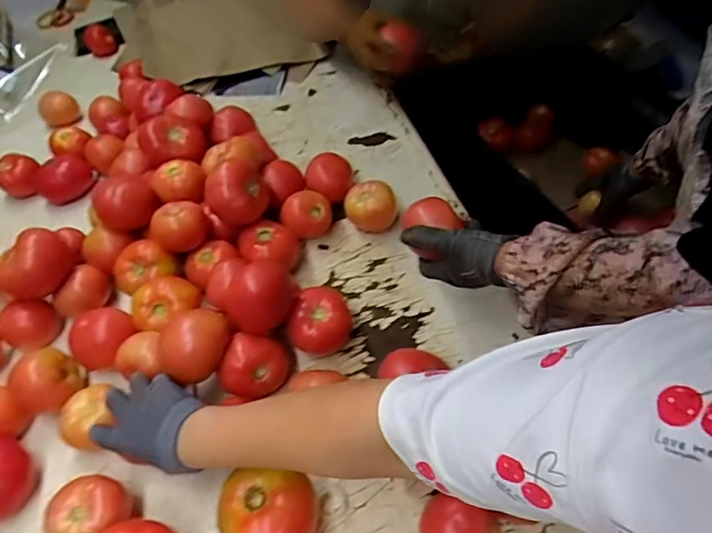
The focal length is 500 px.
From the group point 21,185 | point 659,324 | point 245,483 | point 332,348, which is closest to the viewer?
point 659,324

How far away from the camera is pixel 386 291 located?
2.341 ft

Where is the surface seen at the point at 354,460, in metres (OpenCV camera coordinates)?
(-0.001, 0.146, 0.373)

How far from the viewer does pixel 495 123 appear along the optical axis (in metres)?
1.15

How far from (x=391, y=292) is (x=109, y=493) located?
1.362ft

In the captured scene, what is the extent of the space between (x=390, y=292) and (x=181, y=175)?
1.169 ft

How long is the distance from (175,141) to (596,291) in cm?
64.5

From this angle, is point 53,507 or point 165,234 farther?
point 165,234

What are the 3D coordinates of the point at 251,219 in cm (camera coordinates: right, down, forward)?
(-15.2, -6.8, 72.1)

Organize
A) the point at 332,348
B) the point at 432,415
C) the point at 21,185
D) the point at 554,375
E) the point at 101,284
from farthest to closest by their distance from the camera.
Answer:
the point at 21,185, the point at 101,284, the point at 332,348, the point at 432,415, the point at 554,375

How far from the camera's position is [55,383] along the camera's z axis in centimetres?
59.7

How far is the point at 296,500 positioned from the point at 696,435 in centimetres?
37.6

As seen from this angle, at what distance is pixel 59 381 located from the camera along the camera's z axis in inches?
23.80

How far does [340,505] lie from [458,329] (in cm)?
26.7

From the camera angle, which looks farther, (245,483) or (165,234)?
(165,234)

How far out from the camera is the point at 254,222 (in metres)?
0.73

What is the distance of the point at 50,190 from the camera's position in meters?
0.89

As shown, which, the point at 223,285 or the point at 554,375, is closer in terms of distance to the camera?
the point at 554,375

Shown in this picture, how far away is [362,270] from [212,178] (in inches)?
9.97

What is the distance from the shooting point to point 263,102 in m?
1.06

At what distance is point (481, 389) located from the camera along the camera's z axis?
0.980ft

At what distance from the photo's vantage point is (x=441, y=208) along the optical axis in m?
0.59

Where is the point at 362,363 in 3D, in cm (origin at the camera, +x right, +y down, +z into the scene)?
(0.9, 12.5, 63.9)
